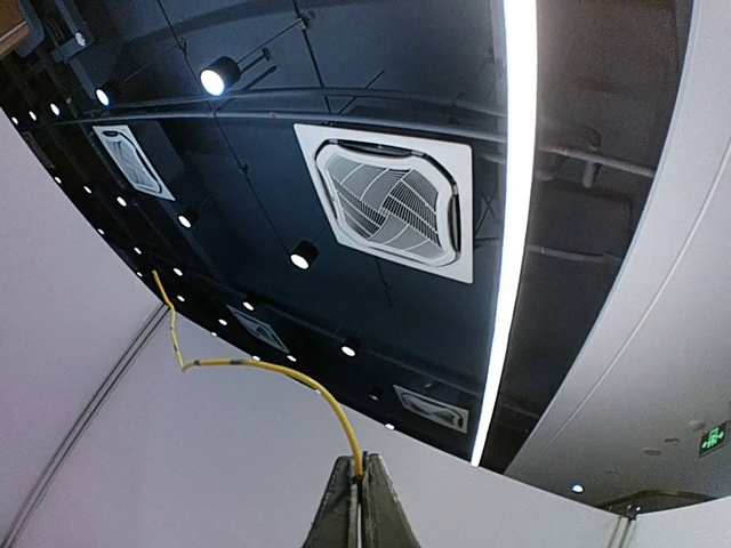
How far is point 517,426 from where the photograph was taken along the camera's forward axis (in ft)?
9.124

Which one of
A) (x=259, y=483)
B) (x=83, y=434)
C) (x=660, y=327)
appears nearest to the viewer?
(x=259, y=483)

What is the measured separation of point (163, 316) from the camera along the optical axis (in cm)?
104.8

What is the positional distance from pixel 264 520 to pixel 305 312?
2599 millimetres

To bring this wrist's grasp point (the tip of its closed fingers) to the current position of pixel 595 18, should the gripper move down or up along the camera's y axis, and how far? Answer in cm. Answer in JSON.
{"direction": "up", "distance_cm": 89.8}

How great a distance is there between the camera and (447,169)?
1.463 meters

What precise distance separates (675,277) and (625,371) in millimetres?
465

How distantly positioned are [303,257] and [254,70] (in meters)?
1.287

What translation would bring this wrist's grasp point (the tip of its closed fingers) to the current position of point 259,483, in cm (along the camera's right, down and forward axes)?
(-19.5, 37.6, 60.5)

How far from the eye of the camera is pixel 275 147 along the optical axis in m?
2.146

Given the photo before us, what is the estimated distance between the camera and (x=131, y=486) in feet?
2.393

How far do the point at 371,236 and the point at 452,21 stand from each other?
107.7cm

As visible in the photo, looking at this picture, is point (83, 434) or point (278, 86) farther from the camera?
point (278, 86)

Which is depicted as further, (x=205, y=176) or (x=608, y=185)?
(x=205, y=176)

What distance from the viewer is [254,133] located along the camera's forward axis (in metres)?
2.138

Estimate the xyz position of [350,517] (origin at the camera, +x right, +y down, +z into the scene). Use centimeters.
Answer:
(-0.1, 4.8, 6.6)

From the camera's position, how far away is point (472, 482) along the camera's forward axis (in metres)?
0.611

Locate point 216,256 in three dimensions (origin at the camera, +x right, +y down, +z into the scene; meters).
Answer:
(-1.121, -0.118, 3.028)

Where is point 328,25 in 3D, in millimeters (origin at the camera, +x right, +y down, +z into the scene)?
(-118, -1044, 1453)

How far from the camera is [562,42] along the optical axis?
3.552 ft

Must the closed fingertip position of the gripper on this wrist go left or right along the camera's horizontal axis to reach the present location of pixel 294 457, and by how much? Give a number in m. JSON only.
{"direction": "left", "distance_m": 0.125}

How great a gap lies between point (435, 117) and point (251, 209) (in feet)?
5.265

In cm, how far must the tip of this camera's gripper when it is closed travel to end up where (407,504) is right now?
64.2

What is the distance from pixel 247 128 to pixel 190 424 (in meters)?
1.791

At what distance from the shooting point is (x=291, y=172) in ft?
7.298

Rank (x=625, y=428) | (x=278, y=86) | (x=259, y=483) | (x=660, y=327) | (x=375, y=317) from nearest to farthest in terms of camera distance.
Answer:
1. (x=259, y=483)
2. (x=660, y=327)
3. (x=625, y=428)
4. (x=278, y=86)
5. (x=375, y=317)

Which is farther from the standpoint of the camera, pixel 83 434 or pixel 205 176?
pixel 205 176
